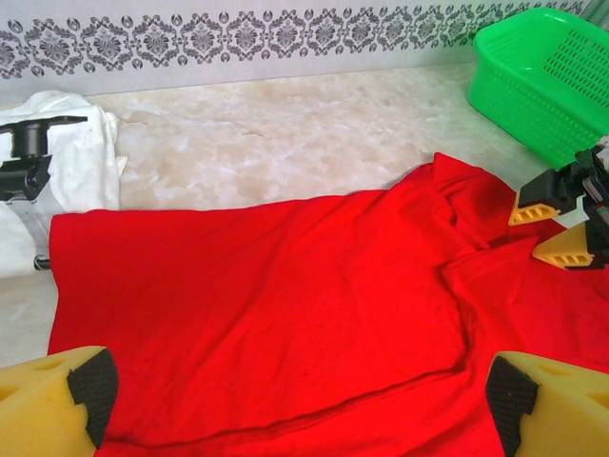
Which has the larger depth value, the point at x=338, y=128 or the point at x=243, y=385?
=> the point at x=338, y=128
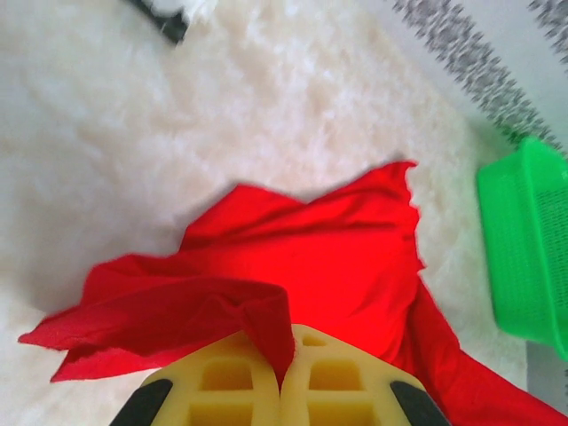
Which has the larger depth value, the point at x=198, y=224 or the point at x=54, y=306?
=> the point at x=198, y=224
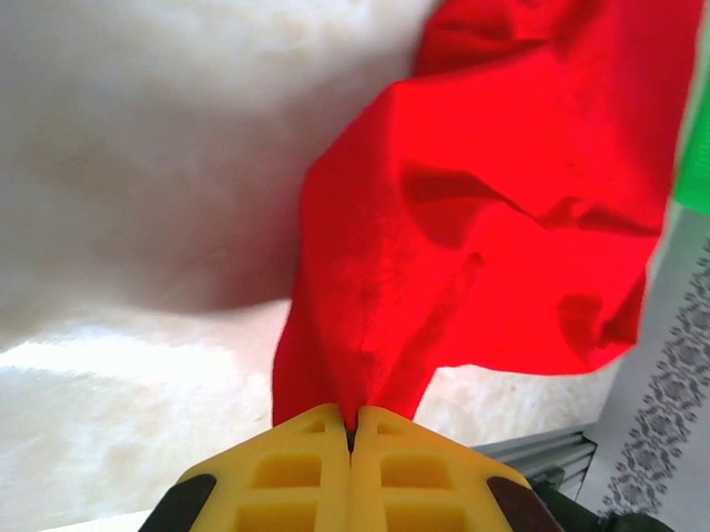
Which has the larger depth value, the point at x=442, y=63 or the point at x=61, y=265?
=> the point at x=442, y=63
